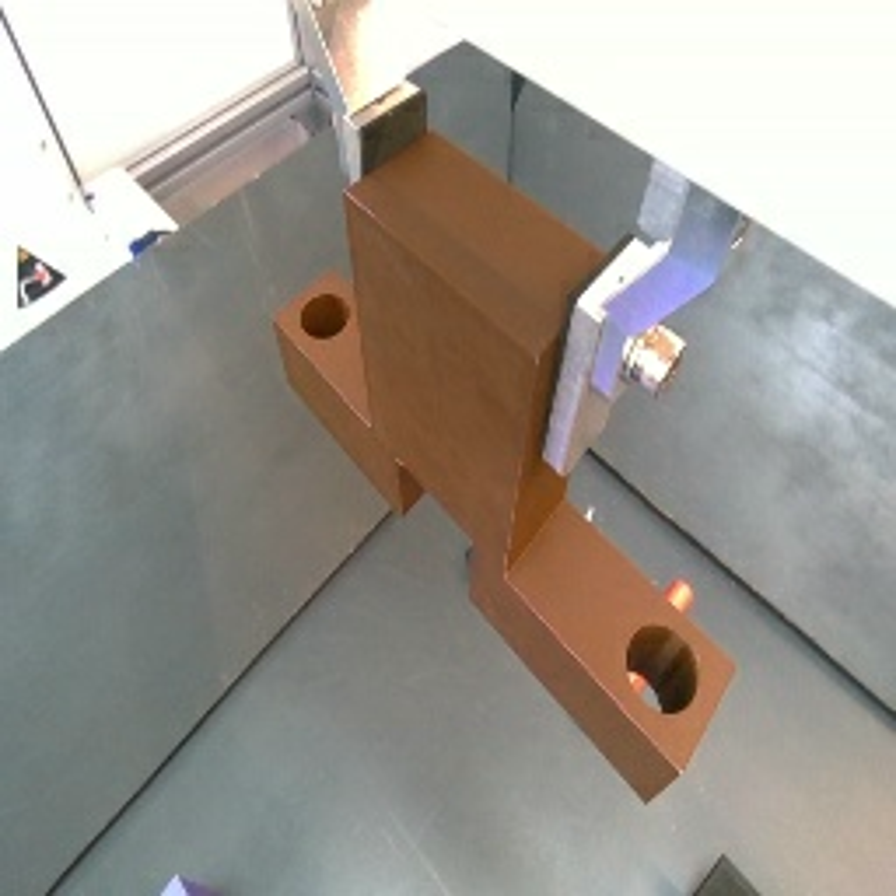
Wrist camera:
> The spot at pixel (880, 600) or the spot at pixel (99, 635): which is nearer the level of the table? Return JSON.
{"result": "spot at pixel (880, 600)"}
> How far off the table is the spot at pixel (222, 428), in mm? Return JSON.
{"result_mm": 97}
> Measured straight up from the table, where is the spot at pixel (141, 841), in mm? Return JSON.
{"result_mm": 0}
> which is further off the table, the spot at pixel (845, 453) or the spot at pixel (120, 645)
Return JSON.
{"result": "spot at pixel (845, 453)"}
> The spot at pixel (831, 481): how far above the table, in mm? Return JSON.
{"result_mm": 67}
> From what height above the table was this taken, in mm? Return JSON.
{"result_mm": 370}
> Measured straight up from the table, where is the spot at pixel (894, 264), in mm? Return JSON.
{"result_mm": 332}
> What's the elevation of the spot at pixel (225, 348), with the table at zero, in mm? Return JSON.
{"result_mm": 123}
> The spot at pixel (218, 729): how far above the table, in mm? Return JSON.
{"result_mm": 0}
